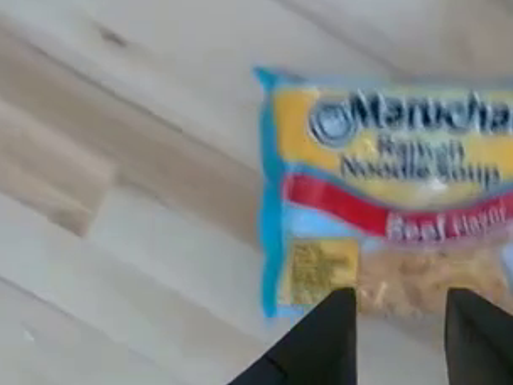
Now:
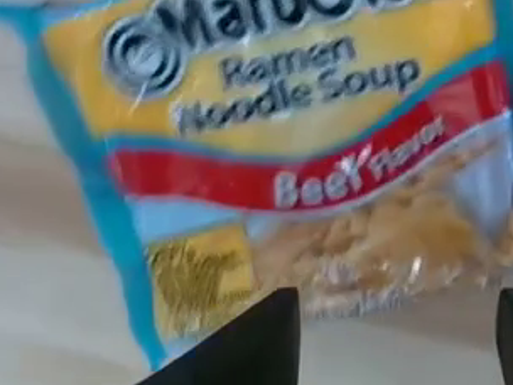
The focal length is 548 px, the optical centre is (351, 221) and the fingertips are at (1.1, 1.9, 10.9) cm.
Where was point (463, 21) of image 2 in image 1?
out of view
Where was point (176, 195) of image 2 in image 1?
[324, 211]
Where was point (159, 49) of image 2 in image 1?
[345, 121]
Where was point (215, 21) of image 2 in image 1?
[385, 113]
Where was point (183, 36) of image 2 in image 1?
[362, 117]
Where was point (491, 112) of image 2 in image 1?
out of view
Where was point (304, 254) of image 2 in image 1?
[394, 271]
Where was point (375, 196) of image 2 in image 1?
[450, 246]
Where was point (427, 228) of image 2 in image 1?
[477, 276]
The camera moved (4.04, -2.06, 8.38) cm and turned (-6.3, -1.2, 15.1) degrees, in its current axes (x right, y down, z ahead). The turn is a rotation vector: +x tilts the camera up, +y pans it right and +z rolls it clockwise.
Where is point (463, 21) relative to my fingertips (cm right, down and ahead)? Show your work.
Same point in image 1: out of view, so can't triangulate
Depth ≈ 14.7 cm
Right of the camera = (x - centre x) · depth / focal length = (463 - 351) · 14.7 / 548 = 3.0 cm
Down from the camera = (y - centre y) · depth / focal length = (21 - 221) · 14.7 / 548 = -5.4 cm
Offset = (right, down, depth) - fingertips = (3.0, -5.4, 14.7) - (1.1, 1.9, 10.9) = (1.9, -7.3, 3.8) cm
Is that point where the fingertips would close? no
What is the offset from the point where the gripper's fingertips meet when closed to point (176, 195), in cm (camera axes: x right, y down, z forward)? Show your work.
Same point in image 1: (324, 211)
Lens distortion: small
With the camera's turn undone = (324, 211) rotated by (6.3, 1.2, -15.1) degrees = (326, 157)
Disparity in x = 326 - 176 = 150 px
Pixels from centre = 326 - 351 = -25 px
Depth = (focal length · move right - pixels from centre · move ahead) / disparity = (548 · 4.04 - (-25) · 8.38) / 150 = (2213.92 - (-209.5)) / 150 = 2423.42 / 150 = 16.2 cm
Right of the camera = (x - centre x) · depth / focal length = (176 - 351) · 16.2 / 548 = -5.2 cm
Down from the camera = (y - centre y) · depth / focal length = (195 - 221) · 16.2 / 548 = -0.8 cm
Offset = (right, down, depth) - fingertips = (-5.2, -0.8, 16.2) - (1.1, 1.9, 10.9) = (-6.3, -2.7, 5.3) cm
Is that point where the fingertips would close? no
